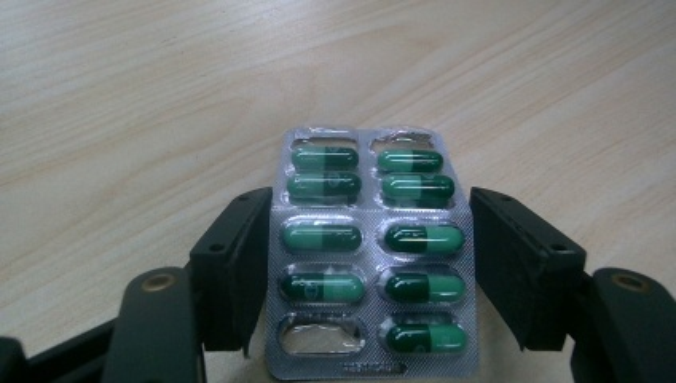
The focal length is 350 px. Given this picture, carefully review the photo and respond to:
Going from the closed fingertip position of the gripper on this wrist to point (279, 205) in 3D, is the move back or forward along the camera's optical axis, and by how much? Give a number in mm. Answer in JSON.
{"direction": "back", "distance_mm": 22}

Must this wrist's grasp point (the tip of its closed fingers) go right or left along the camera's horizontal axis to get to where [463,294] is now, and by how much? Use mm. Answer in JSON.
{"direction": "right", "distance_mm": 20}

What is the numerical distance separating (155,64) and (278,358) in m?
0.130

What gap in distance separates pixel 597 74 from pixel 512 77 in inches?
1.46

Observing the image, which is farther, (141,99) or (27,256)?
(141,99)

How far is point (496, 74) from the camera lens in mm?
145

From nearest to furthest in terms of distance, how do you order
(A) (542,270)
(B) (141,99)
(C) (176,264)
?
(A) (542,270) → (C) (176,264) → (B) (141,99)

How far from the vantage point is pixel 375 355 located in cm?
7.9

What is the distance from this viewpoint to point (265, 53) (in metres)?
0.149

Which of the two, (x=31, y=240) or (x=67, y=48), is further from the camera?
(x=67, y=48)

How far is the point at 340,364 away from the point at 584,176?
10.9 centimetres

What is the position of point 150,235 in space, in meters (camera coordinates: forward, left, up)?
(0.113, 0.061, -0.014)

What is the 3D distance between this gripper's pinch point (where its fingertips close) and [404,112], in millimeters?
47

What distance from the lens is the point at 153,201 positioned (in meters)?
0.118

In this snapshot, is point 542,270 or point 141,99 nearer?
point 542,270

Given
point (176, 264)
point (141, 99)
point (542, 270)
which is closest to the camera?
point (542, 270)

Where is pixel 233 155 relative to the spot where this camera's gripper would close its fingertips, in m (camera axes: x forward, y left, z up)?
(0.013, 0.048, 0.021)

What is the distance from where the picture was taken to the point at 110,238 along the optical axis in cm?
11.2

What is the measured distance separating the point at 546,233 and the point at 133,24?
0.181 metres

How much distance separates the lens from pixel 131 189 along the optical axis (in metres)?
0.120

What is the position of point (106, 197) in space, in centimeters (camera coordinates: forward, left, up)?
(11.8, 8.0, -0.2)

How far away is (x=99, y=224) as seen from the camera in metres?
0.114

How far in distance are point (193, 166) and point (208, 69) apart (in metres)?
0.047

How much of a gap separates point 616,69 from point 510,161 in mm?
73

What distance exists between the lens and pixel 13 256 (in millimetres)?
109

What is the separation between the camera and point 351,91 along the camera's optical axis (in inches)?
5.51

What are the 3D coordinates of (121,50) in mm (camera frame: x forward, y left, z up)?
(149, 94, 61)
